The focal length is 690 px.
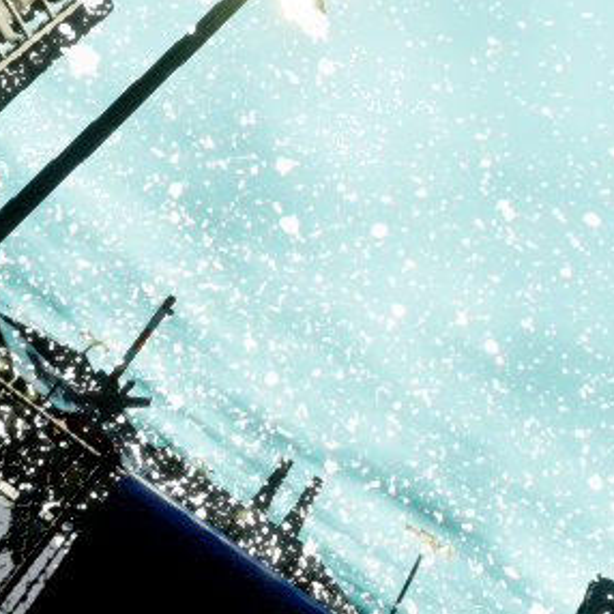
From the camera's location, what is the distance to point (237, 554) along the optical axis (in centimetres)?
443

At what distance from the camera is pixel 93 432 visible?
16646mm

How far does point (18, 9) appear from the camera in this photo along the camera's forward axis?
9.20 m

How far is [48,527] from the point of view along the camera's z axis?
482cm

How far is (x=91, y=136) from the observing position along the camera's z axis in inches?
301

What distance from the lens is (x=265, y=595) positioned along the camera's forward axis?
4260 mm
